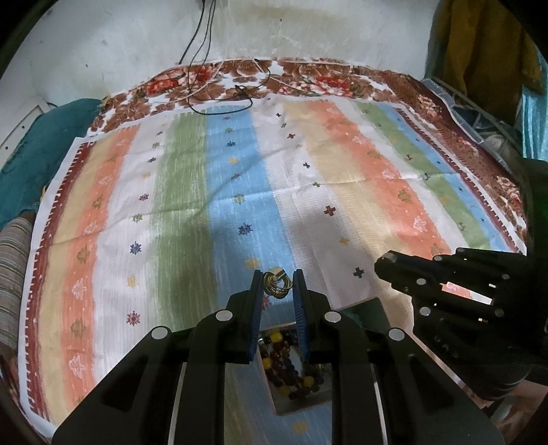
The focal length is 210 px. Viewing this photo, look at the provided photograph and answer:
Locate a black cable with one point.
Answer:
(242,91)

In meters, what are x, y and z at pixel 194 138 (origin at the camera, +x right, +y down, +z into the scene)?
(-0.204, -0.215, 0.457)

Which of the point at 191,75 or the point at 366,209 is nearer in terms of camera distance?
the point at 366,209

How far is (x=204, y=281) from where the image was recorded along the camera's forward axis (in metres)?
0.270

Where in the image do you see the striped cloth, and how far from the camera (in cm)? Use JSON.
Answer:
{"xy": [192, 178], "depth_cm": 38.0}

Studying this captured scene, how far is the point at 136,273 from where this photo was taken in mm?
262

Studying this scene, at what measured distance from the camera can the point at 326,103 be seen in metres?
0.611

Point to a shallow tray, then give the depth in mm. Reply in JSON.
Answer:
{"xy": [284, 406], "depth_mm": 179}

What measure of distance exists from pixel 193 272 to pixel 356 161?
396mm

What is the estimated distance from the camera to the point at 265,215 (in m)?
0.340

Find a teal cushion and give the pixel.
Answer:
[38, 144]

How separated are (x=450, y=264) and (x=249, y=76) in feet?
2.804

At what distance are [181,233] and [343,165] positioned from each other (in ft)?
1.125

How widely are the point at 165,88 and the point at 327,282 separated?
0.870 metres

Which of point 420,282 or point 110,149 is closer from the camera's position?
point 420,282

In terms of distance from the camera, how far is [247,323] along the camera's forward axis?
7.5 cm

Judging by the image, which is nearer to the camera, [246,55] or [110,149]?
[110,149]

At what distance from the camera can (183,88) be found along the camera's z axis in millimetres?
615

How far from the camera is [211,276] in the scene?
276 mm

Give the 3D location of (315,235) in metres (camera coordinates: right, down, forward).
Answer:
(0.059, 0.015, 0.322)

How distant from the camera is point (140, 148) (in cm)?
43.4
